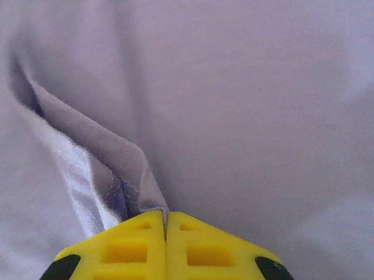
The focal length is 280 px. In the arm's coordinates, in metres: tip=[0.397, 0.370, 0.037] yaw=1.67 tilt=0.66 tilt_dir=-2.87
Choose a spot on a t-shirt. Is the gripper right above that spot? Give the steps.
T-shirt: at (88, 149)
Spot straight below the gripper: (173, 218)
Gap right in the image ≈ -0.035 m
Gap up in the image ≈ 0.028 m
Image right, in the arm's axes = (cos(yaw), sin(yaw)) = (cos(1.67), sin(1.67)) = (-0.099, 0.995)
Image up, in the arm's axes = (-sin(yaw), cos(yaw)) = (-0.995, -0.099)
Move = gap right * image right + gap up * image up = -0.035 * (-0.099, 0.995) + 0.028 * (-0.995, -0.099) = (-0.024, -0.038) m
New position = tip + move = (0.397, 0.370) + (-0.024, -0.038) = (0.373, 0.332) m
Distance to move = sqrt((-0.024)^2 + (-0.038)^2) = 0.045 m
Lined up (within 0.02 m)? 0.045 >= 0.02, so no
